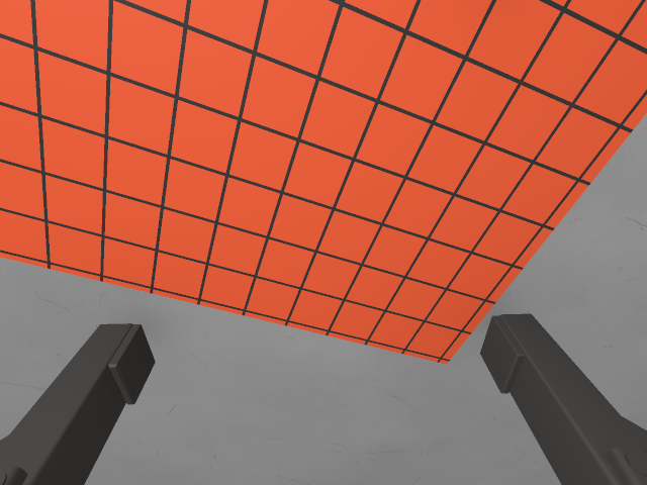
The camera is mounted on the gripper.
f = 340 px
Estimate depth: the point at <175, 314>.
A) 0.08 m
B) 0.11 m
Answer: B)
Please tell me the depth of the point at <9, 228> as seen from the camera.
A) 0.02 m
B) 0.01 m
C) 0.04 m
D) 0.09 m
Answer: D)
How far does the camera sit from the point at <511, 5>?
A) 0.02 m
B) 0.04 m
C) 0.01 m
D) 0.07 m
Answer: D)
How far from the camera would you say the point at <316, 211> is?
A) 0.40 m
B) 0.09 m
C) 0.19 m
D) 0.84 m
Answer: B)
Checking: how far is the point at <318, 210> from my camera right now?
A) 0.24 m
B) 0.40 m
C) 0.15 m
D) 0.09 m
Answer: D)
